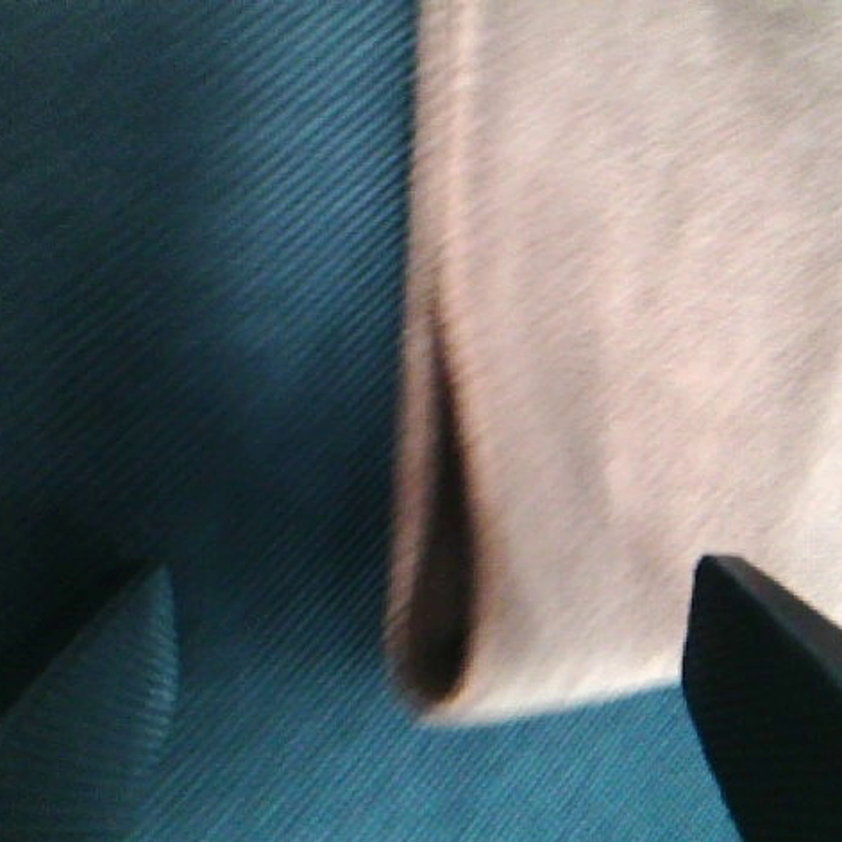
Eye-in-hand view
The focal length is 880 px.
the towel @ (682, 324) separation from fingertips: 71 millimetres
